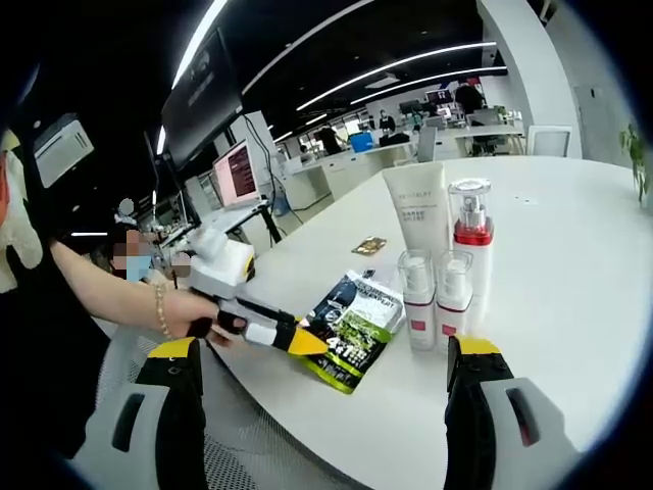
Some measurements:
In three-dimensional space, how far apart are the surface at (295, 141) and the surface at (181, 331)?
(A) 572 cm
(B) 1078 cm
A
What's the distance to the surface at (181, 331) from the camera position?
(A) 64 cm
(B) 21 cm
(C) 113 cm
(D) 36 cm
B
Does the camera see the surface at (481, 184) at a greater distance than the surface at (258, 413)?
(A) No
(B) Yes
A
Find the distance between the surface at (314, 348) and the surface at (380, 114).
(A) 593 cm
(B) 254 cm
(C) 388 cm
A
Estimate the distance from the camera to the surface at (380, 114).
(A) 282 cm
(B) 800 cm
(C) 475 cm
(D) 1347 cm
C
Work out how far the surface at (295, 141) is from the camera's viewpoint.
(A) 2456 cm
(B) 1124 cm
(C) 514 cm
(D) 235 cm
C
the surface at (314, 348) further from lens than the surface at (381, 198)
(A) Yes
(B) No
B
